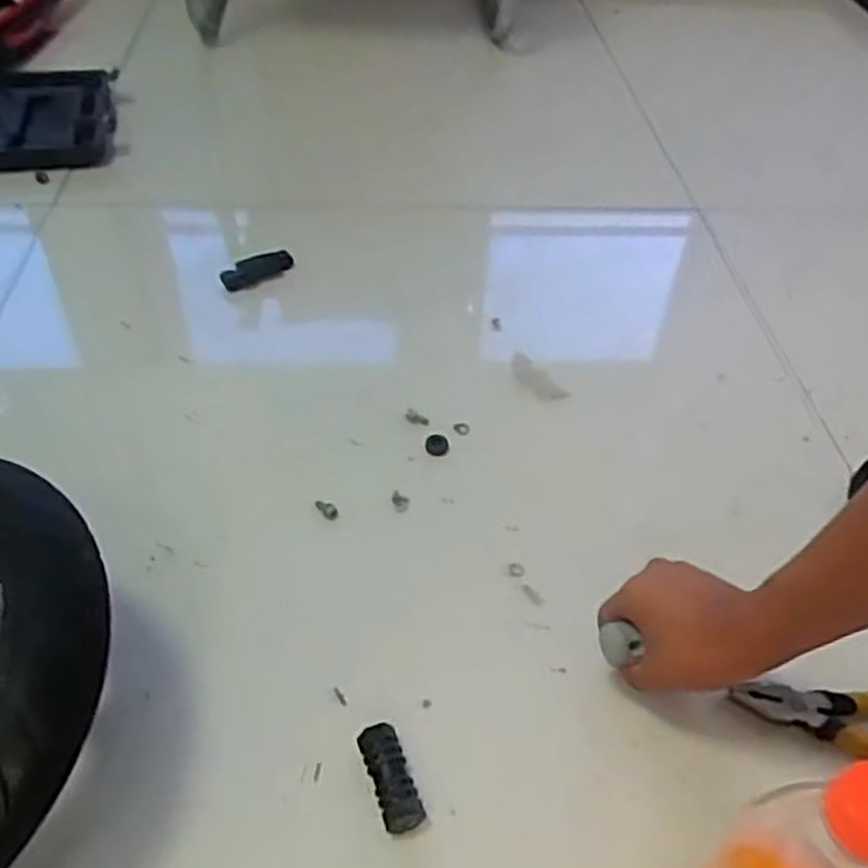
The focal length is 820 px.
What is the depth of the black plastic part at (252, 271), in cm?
88.4
